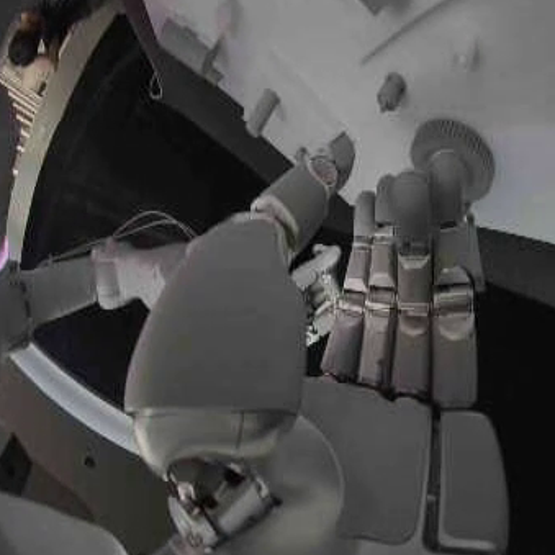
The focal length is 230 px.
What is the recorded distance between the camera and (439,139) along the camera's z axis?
9.9 centimetres

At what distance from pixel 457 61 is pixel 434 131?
5.6cm

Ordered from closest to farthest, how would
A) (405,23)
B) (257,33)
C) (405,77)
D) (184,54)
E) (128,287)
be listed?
(405,23) < (405,77) < (257,33) < (184,54) < (128,287)

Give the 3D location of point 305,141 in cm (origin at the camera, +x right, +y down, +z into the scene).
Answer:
(2.9, -12.2, 22.7)

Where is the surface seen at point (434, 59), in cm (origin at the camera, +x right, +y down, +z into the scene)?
(7.5, -8.6, 6.8)

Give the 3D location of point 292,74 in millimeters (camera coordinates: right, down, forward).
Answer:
(8, -129, 146)

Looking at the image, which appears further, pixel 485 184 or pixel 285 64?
pixel 285 64

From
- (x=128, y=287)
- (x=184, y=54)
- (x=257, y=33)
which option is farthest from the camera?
(x=128, y=287)

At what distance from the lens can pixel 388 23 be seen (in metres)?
0.065

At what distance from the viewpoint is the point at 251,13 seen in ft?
0.372

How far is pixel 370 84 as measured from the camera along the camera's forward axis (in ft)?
0.366

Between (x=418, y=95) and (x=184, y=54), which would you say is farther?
(x=184, y=54)

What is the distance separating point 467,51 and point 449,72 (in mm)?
21

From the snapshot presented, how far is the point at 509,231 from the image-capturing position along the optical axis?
0.380 ft

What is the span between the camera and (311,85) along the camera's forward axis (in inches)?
5.71

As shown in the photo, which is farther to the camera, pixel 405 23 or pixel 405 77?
pixel 405 77

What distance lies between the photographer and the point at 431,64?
0.236 feet

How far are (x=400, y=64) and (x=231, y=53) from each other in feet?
0.543

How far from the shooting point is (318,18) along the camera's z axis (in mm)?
88

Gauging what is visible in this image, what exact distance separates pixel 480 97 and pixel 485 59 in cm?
2.0

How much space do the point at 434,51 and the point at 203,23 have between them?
177 mm

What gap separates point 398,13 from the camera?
0.188ft
